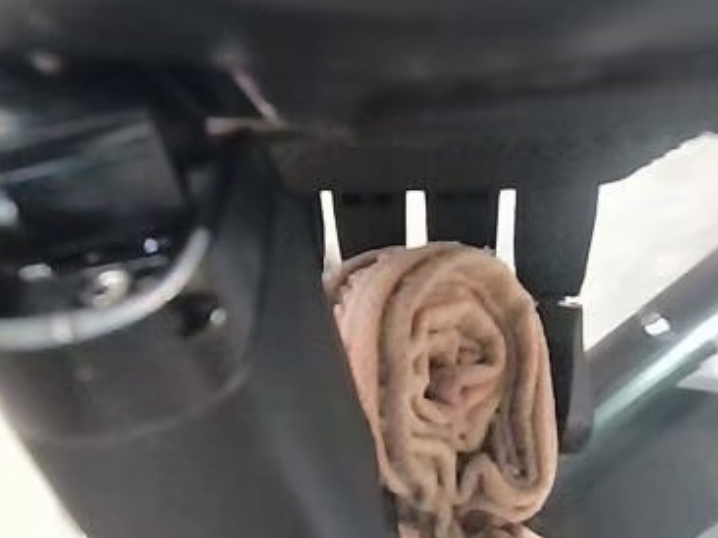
**Question:** please estimate depth for pixel (238, 83)
**Answer:** 0.060m

**Question:** Is pixel (138, 40) nearer to the point the photo was taken from than pixel (358, 417)? Return a boolean.
**Answer:** true

**Question:** Which sits closer to the camera, pixel (4, 254) or pixel (342, 315), in this frame?
**Answer:** pixel (4, 254)

**Question:** Does pixel (238, 430) sit beyond the 0.04m mark from the camera? Return a boolean.
**Answer:** true

**Question:** Depth to pixel (293, 199), please.
**Answer:** 0.073m

**Question:** Between pixel (138, 40) and pixel (238, 83), what's the distance?
**Answer:** 0.009m

**Question:** What is the true 3D distance from pixel (4, 254) to pixel (358, 417)?
**Answer:** 0.045m

